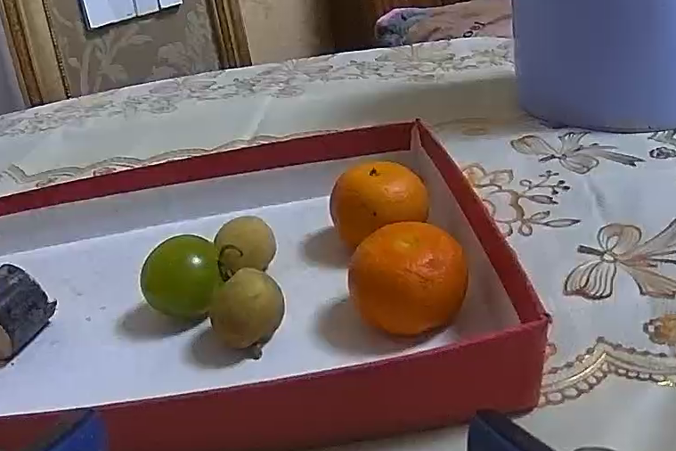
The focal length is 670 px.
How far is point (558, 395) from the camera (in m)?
0.197
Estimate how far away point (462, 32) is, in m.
1.048
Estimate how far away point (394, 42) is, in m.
1.152
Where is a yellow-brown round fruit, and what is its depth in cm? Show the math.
Pixel: (248, 305)
Opposite edges: (224, 342), (270, 277)
Span in pixels = √((270 − 224)² + (342 − 277)²) = 80 px
Physical span ≈ 2.9 cm
Depth = focal length × physical span ÷ span in pixels = 670 × 2.9 ÷ 80 = 24.3 cm
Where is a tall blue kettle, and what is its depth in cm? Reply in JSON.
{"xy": [619, 11], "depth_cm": 35.2}
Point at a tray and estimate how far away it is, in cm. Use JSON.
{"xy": [174, 397], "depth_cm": 18.2}
